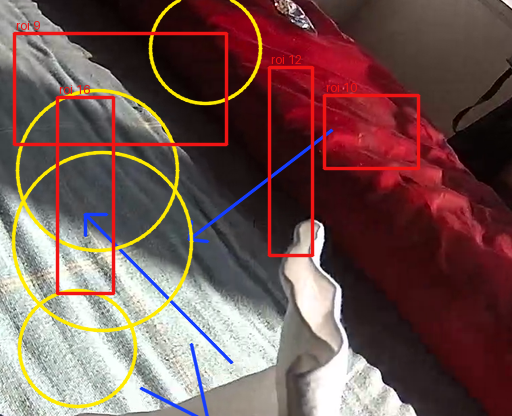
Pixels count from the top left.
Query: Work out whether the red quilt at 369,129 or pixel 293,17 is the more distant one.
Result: Pixel 293,17
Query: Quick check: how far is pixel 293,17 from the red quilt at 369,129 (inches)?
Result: Roughly 10.6 inches
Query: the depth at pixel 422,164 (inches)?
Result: Roughly 28.7 inches
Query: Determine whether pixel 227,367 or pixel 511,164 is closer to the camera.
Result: Pixel 227,367
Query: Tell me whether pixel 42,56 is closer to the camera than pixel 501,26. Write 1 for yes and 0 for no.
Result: 1
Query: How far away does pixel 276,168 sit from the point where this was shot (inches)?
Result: Roughly 22.8 inches
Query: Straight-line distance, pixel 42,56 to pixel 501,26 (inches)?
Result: Roughly 80.3 inches
